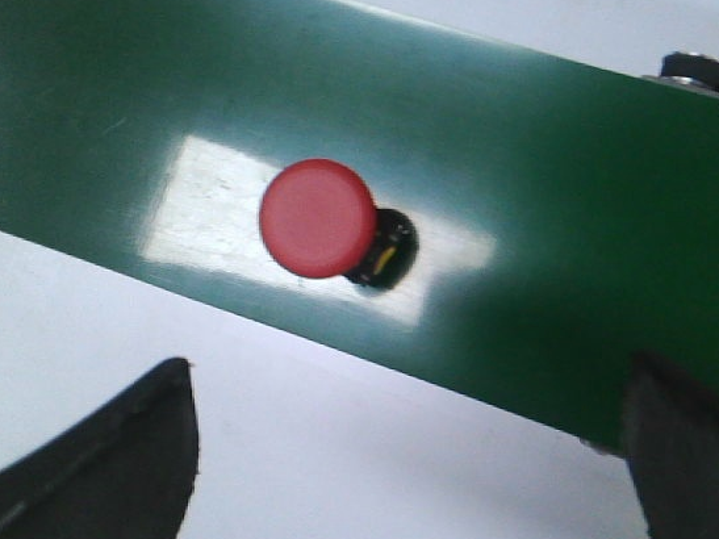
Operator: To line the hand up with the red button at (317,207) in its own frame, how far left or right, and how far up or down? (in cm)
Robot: 2.3 centimeters left and 2.5 centimeters up
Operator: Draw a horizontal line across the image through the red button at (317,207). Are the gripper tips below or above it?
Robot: below
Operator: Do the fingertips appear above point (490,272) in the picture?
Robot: no
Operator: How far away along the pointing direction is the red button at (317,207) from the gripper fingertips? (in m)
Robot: 0.036 meters
